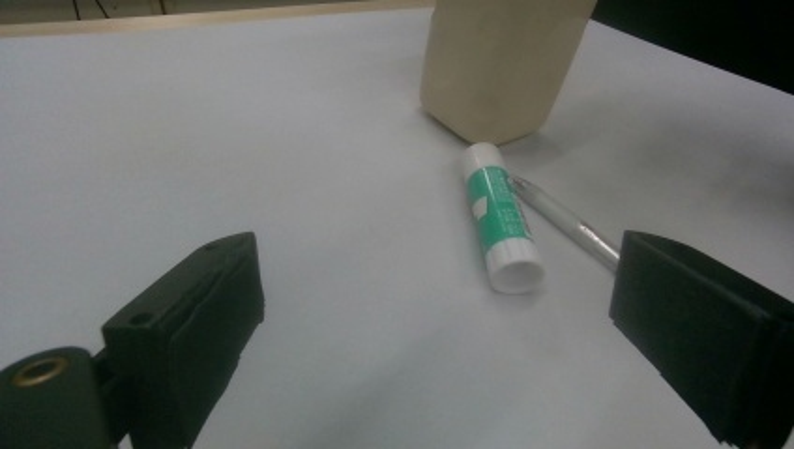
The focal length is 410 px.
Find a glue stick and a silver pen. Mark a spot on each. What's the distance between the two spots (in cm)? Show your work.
Glue stick: at (514, 266), depth ≈ 18.3 cm
Silver pen: at (555, 212), depth ≈ 23.6 cm
Gap in the image plane ≈ 4.7 cm
Depth gap = 23.6 - 18.3 = 5.3 cm
Total distance = √(gap in the image plane² + depth gap²) = √(4.7² + 5.3²) = 7.1 cm
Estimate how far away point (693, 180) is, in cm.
30.1
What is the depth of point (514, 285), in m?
0.190
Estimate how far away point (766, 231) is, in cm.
26.6
